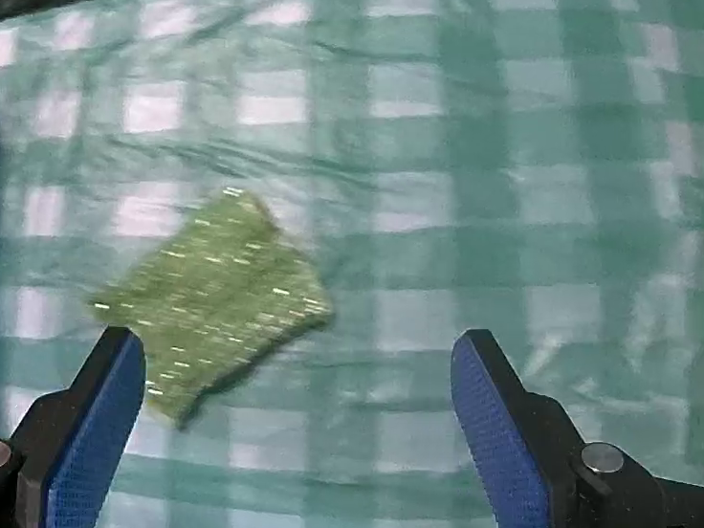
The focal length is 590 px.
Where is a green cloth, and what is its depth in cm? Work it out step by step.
Location: (225, 292)
Endpoints: (167, 243), (250, 364)
Span in the image = √((250 - 167)² + (364 - 243)²) = 147 px
Actual span ≈ 7.3 cm
Depth = focal length × actual span / span in the image = 590 × 7.3 / 147 = 29.3 cm
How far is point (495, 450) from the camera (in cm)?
9.3
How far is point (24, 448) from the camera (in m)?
0.080
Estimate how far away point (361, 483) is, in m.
0.251
